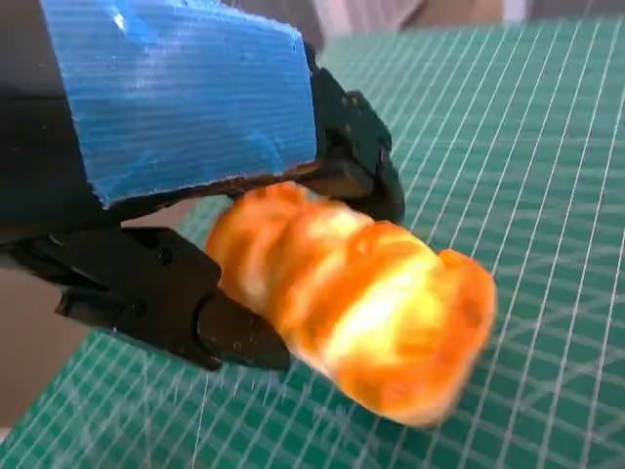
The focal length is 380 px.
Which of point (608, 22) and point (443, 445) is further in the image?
point (608, 22)

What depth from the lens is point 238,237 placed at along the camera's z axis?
131 mm

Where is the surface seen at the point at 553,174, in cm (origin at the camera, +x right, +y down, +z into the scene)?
(10.6, -2.7, 16.6)

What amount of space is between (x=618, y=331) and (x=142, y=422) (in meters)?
0.18

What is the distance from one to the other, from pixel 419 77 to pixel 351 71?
5.4 cm

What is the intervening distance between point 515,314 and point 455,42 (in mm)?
197

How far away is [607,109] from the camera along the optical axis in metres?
0.18

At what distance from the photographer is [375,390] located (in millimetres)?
106

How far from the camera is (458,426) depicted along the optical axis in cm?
12.2

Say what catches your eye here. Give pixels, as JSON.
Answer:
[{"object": "roll", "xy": [361, 304]}]

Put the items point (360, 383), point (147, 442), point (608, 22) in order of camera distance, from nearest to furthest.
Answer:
point (360, 383), point (147, 442), point (608, 22)

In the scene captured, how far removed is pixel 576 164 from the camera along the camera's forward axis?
0.17 metres

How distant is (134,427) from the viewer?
0.529 feet

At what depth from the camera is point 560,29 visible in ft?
0.74

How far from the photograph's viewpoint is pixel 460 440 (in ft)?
0.39

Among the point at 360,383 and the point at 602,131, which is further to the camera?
the point at 602,131

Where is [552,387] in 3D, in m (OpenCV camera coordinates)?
(0.076, 0.047, 0.120)

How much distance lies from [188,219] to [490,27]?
0.758 ft
